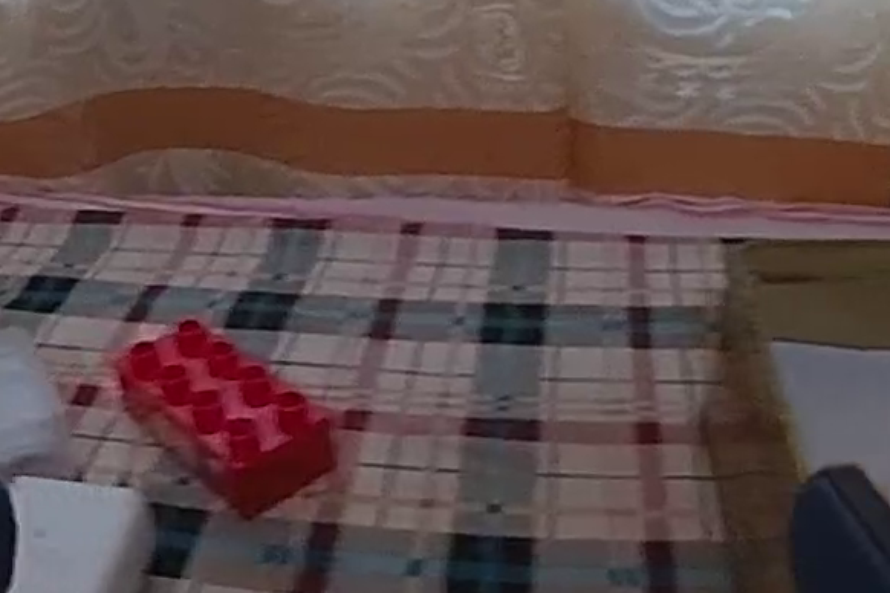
To tow the red block at [259, 442] toward the nearer side edge of the picture, do you pull it left?
[A] no
[B] yes
=> B
If this photo were mirrored left-to-right, would the red block at [259, 442] then appear to the left of the white block at [81, 538]?
[A] no
[B] yes
=> B
